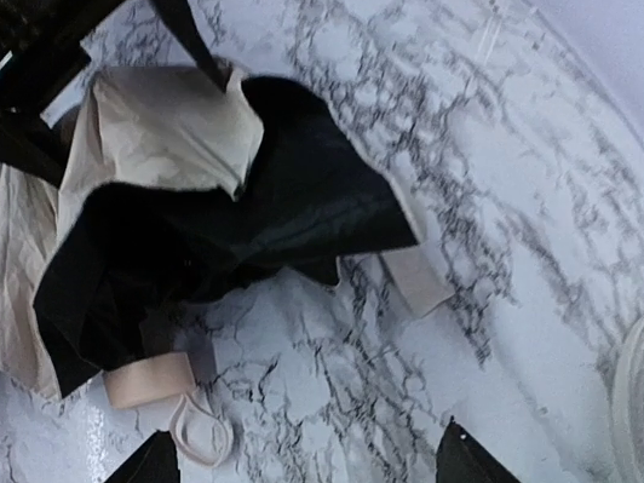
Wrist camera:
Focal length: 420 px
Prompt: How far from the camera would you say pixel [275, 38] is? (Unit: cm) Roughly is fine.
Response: About 41 cm from the camera.

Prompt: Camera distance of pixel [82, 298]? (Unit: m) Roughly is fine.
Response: It's roughly 0.16 m from the lens.

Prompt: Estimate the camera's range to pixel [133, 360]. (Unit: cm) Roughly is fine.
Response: Around 20 cm.

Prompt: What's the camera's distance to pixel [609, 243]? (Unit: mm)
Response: I'd estimate 314 mm.

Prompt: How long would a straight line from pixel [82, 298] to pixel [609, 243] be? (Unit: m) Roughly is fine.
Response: I get 0.39 m.

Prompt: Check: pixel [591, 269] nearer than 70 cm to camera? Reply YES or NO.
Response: YES

